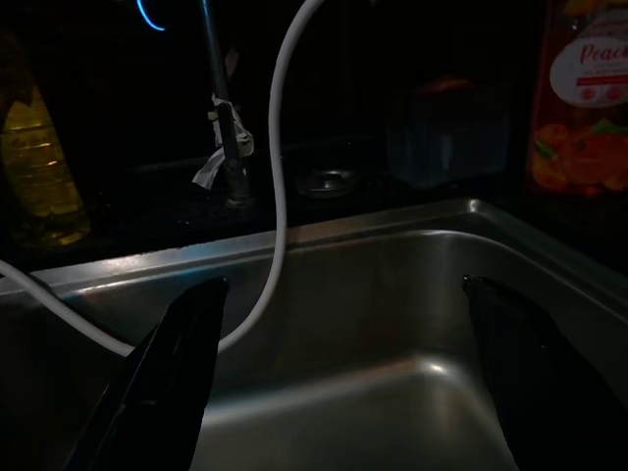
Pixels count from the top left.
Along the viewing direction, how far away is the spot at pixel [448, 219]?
The distance from the camera to the spot at pixel [448, 219] is 0.451 metres.
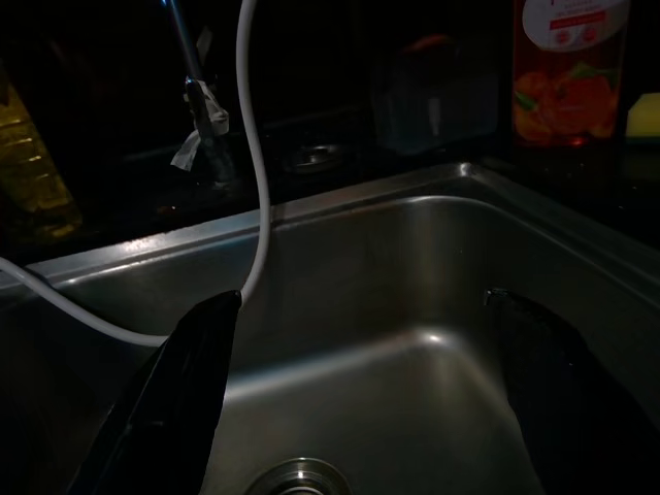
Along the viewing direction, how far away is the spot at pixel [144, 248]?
The distance from the camera to the spot at pixel [144, 248] is 0.447 metres.
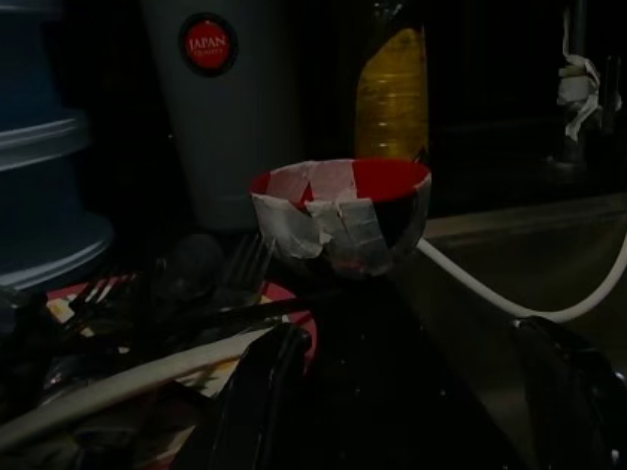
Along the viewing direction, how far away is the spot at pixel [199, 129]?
The distance from the camera to the spot at pixel [199, 129] is 0.528 metres.
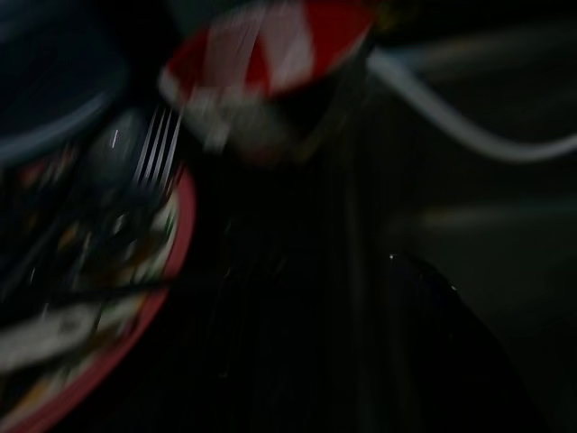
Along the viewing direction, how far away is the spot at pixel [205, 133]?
The distance from the camera to the spot at pixel [205, 133] is 0.211 metres.
